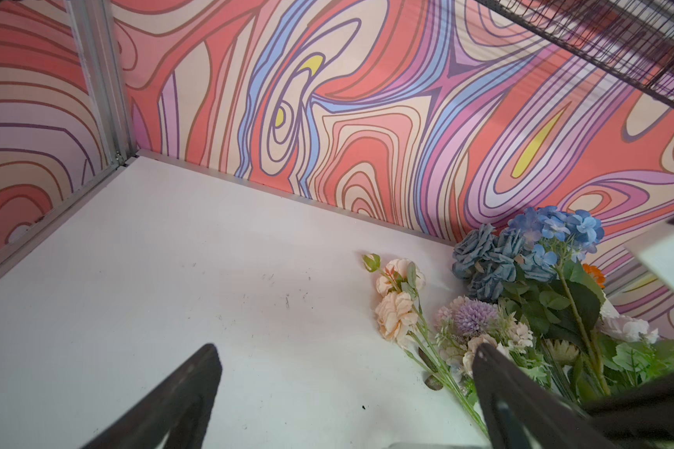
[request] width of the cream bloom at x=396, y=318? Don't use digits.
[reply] six centimetres
